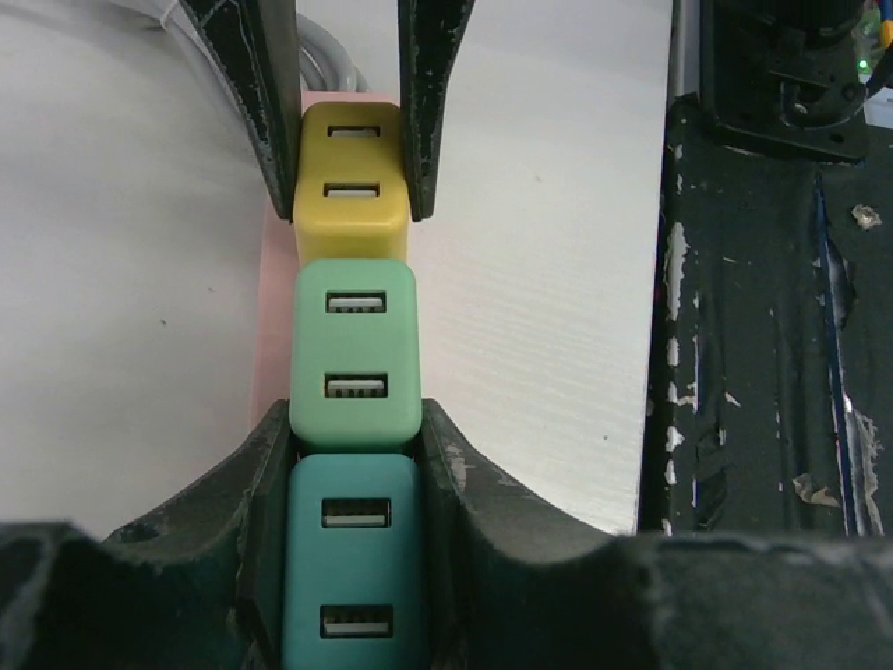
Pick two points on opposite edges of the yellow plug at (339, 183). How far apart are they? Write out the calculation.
True size ≈ 2.4 cm
Edges: (297, 183), (405, 183)
Apparent size = 405 − 297 = 108 px
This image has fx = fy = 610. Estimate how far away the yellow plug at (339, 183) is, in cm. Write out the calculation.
Depth = focal length × true size ÷ apparent size = 610 × 2.4 ÷ 108 = 13.6 cm
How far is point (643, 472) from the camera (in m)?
0.202
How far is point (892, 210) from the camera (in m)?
0.254
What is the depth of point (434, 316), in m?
0.223
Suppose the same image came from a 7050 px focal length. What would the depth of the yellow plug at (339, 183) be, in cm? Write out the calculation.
Depth = focal length × true size ÷ apparent size = 7050 × 2.4 ÷ 108 = 156.7 cm
